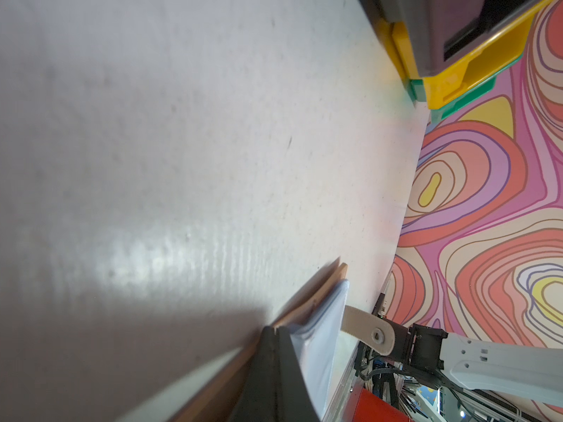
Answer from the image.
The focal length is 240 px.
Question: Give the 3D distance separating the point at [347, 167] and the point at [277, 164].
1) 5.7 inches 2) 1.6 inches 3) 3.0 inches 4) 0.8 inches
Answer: 3)

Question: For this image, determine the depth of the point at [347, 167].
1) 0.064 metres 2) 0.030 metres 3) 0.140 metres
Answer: 3)

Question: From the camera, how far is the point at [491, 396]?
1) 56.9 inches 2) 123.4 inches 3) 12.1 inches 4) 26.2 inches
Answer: 4)

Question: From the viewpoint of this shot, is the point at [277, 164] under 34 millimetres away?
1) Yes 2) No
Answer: 2)

